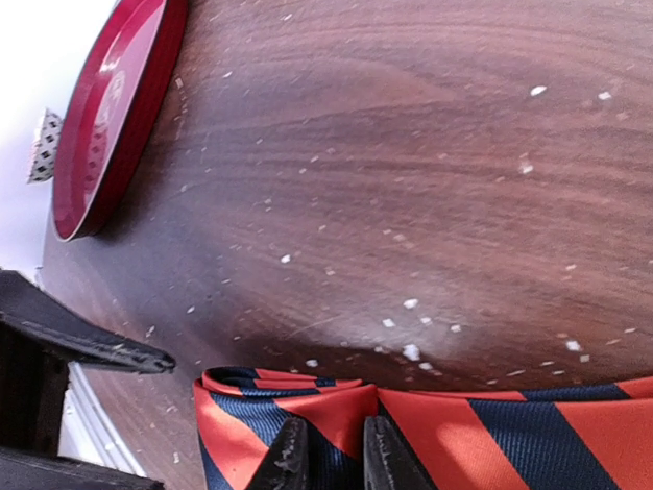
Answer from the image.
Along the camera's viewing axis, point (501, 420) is 8 cm out.
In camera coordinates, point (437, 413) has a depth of 9 cm.
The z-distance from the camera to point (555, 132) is 8 cm.
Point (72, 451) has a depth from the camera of 35 cm.
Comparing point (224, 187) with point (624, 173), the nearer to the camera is point (624, 173).
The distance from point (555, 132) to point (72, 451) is 59 cm.
